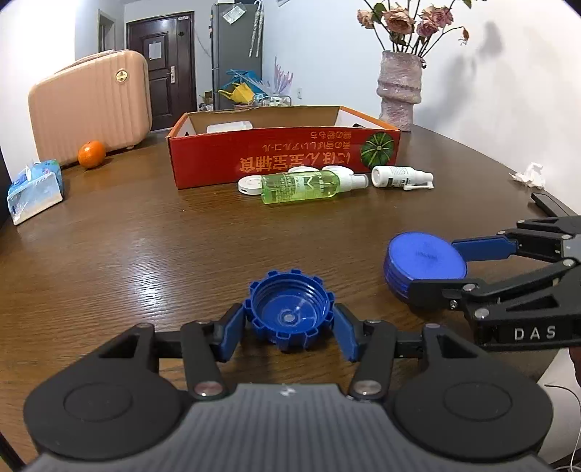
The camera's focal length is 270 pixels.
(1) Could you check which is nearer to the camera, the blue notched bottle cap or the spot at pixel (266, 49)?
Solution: blue notched bottle cap
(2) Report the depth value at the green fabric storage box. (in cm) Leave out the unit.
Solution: No green fabric storage box in view
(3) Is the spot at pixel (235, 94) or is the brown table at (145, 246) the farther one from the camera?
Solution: spot at pixel (235, 94)
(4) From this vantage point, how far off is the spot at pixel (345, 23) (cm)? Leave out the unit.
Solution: 108.6
